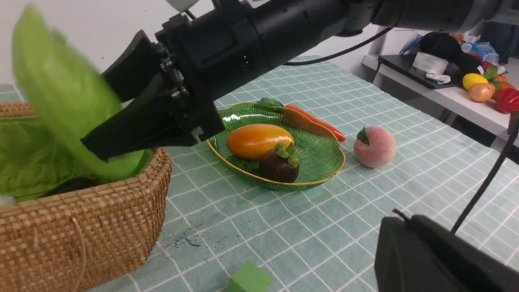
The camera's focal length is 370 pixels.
Prompt: For the quickest grab of the carrot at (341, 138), should the gripper parked at the right or left edge of the picture be used?
Response: Right.

Prompt: If a scanner swept across the photo starting from its left edge, which would it reach first, the mango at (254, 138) or the carrot?
Response: The mango.

